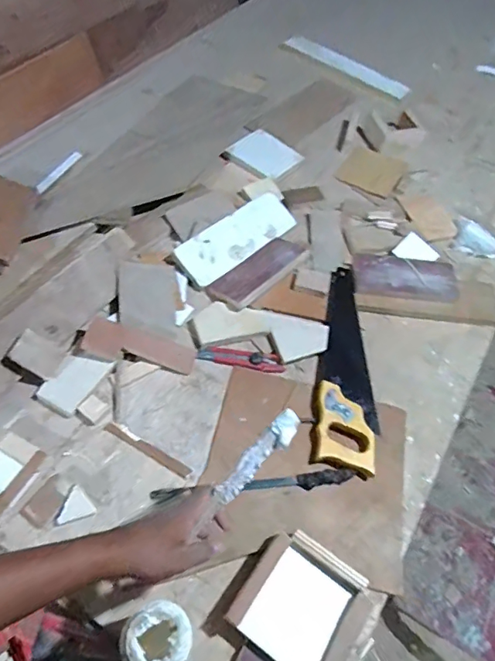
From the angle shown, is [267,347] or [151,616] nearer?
[151,616]

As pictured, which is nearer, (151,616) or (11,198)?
(151,616)

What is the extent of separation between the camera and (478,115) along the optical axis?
4.486 ft

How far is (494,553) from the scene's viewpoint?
4.141 feet

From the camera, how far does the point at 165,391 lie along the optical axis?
0.818 meters

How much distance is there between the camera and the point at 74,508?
686 mm

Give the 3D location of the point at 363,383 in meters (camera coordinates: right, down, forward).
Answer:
(0.201, 0.092, 0.836)

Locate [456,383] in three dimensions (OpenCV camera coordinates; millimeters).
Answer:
(385, 97, 890)

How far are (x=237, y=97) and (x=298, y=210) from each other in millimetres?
376

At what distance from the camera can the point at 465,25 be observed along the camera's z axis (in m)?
1.587

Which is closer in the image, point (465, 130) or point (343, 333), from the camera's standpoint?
point (343, 333)

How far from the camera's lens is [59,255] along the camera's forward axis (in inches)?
35.75

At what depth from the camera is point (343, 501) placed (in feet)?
2.457

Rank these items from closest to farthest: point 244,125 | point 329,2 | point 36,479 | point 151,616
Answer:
point 151,616, point 36,479, point 244,125, point 329,2

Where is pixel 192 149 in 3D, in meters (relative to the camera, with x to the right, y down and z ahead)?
(-0.124, -0.410, 1.098)

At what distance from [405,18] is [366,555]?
167.3 cm

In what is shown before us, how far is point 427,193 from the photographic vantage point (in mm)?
1160

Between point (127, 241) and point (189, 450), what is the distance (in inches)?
16.30

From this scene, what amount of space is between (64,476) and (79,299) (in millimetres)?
304

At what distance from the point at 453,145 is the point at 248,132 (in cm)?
53.7

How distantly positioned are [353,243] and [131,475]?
0.640 meters

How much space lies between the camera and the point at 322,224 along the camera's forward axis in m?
1.059

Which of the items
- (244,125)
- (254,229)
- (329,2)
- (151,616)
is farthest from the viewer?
(329,2)
